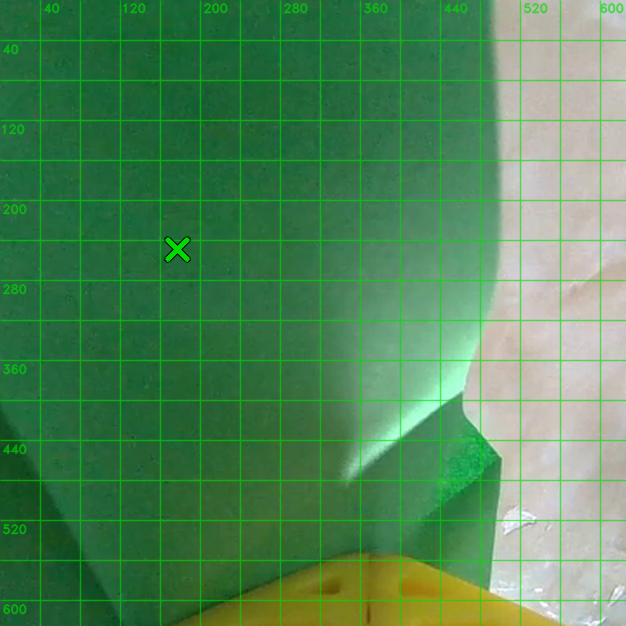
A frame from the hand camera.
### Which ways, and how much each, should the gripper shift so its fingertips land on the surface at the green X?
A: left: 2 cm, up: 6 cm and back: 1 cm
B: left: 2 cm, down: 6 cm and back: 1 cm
A

